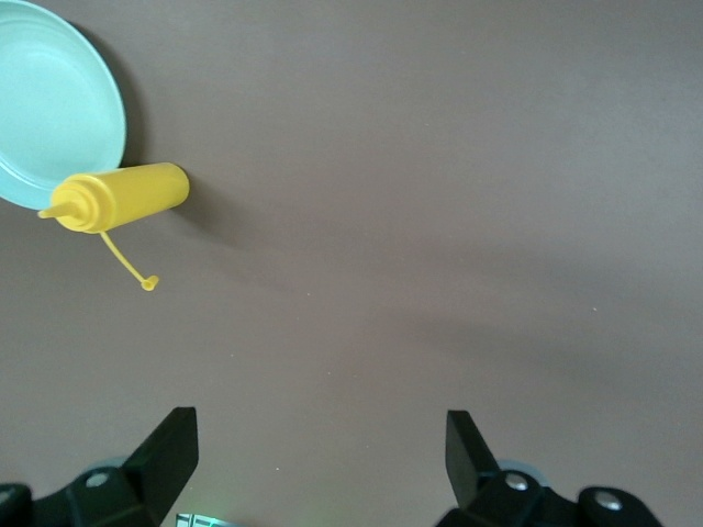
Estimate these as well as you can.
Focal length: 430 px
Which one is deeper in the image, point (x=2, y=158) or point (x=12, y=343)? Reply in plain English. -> From the camera's viewpoint, the farther of point (x=12, y=343) and point (x=2, y=158) is point (x=12, y=343).
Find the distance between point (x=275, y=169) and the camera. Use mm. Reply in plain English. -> From the viewpoint of this photo, point (x=275, y=169) is 446 millimetres away.
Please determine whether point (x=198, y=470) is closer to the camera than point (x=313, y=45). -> no
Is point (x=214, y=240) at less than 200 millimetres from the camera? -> no
